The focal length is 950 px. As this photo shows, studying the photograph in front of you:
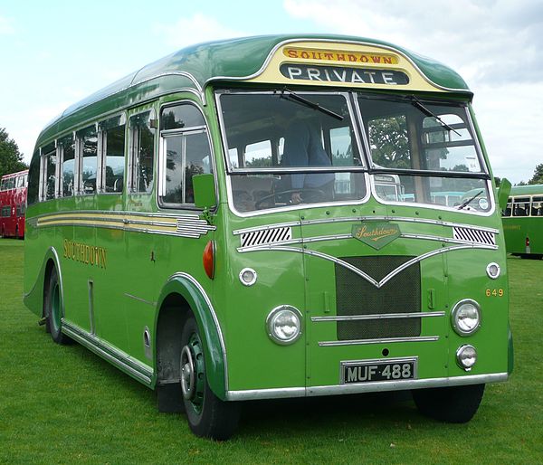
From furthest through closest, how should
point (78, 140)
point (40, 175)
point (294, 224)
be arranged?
point (40, 175) → point (78, 140) → point (294, 224)

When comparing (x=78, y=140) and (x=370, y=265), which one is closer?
(x=370, y=265)

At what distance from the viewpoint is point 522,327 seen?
14.1 m

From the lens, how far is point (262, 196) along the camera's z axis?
6.80 meters

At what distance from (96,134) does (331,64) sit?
12.5 ft

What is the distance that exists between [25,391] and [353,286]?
3.96 m

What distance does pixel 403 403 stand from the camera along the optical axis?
8.51m

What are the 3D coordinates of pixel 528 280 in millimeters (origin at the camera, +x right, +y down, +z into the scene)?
(6550, 1236, 24250)

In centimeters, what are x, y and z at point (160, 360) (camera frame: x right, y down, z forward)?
(-92, 106, 784)

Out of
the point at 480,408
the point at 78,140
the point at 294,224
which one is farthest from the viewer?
the point at 78,140

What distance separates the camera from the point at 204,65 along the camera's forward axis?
711 cm

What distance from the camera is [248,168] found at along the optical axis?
22.5 feet

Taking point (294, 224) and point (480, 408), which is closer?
point (294, 224)

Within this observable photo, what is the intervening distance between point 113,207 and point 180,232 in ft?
6.61

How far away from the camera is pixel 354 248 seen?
22.3ft

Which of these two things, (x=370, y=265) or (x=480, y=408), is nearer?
(x=370, y=265)

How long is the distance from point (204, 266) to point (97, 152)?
3612 mm

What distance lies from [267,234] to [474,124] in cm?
212

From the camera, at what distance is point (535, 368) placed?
10430 millimetres

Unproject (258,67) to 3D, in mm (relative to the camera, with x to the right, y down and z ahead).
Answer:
(-96, -1204, 6926)

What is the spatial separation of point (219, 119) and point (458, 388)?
9.41ft

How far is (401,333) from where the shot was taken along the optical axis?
22.6 ft

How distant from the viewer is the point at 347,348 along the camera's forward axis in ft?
22.2
